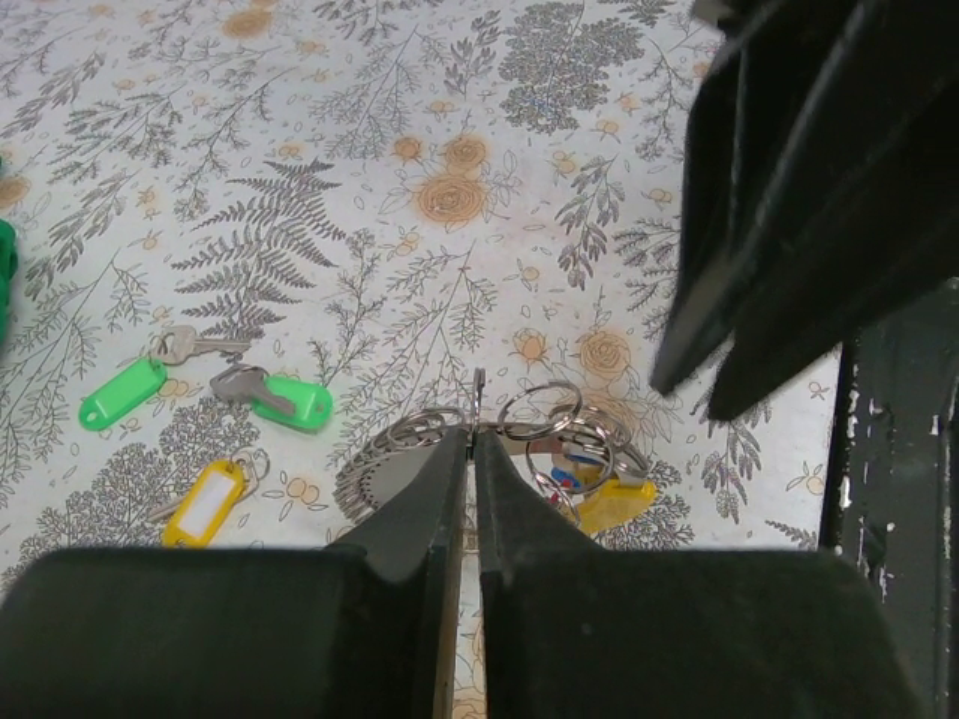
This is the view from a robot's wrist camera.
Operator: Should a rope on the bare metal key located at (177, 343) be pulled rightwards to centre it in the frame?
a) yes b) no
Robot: a
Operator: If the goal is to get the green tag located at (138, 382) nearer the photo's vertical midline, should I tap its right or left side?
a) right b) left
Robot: b
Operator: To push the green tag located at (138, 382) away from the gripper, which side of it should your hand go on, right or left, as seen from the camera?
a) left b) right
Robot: b
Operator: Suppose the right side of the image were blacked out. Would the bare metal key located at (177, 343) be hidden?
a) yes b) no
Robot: b
